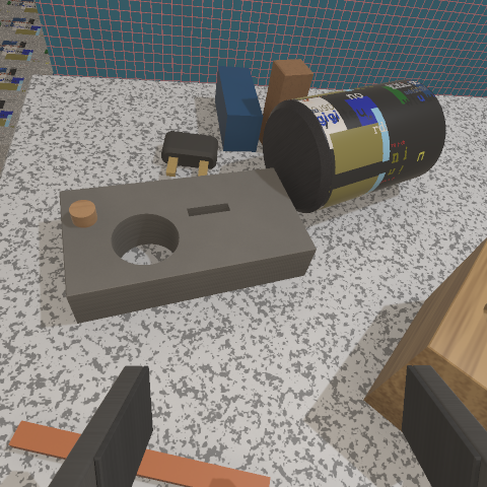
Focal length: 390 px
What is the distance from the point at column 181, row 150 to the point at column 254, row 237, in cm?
10 centimetres
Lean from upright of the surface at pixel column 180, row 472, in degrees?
90 degrees
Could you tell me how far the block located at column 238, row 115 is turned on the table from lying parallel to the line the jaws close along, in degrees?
81 degrees
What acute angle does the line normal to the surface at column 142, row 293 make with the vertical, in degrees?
90 degrees
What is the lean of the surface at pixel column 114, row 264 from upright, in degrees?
90 degrees
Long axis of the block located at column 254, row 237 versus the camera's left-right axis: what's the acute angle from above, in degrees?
18 degrees
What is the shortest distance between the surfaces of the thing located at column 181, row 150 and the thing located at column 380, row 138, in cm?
3 centimetres
